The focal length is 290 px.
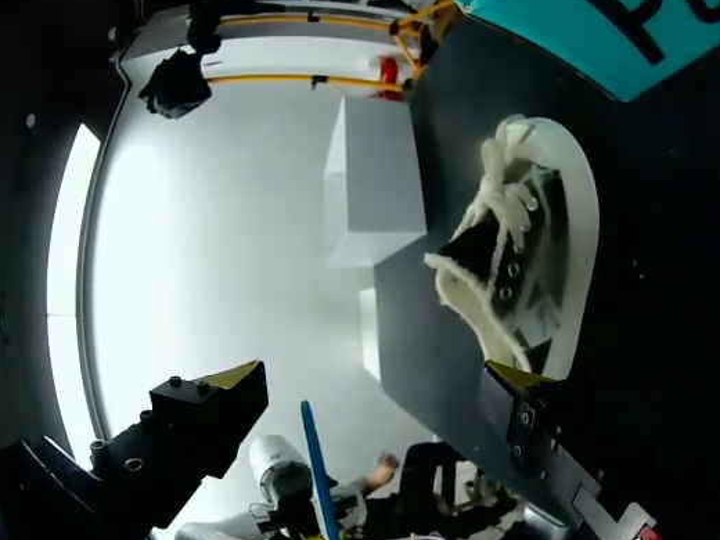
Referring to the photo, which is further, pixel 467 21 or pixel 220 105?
pixel 220 105

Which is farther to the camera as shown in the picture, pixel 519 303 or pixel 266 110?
pixel 266 110

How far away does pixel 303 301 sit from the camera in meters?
1.569

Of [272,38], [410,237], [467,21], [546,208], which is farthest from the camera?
[272,38]

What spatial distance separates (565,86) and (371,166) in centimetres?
36.1

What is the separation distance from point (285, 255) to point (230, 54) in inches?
66.22

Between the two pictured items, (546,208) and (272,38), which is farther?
(272,38)

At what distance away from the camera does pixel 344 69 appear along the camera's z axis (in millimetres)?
2010

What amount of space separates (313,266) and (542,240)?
4.846ft

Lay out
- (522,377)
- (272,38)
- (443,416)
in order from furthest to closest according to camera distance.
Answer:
(272,38), (443,416), (522,377)

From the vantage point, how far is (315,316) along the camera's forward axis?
5.164ft

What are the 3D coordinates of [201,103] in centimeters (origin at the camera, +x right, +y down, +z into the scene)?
(-82.0, -83.8, 115.4)

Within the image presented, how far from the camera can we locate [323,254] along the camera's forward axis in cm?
163.3

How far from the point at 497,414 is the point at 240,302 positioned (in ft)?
5.131

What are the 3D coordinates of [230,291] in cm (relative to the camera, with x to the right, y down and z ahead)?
(-70.3, 11.7, 147.9)

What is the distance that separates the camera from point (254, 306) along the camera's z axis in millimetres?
1496

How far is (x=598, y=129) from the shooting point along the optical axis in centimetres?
15.8

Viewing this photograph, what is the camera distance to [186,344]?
1377mm

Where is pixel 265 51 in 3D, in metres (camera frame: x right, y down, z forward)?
(-0.755, -1.656, 1.699)

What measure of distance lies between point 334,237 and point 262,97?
151.0 centimetres

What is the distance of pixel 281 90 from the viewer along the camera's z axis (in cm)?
171.9

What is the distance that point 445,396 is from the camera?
442 mm

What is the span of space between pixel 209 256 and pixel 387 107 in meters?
1.328
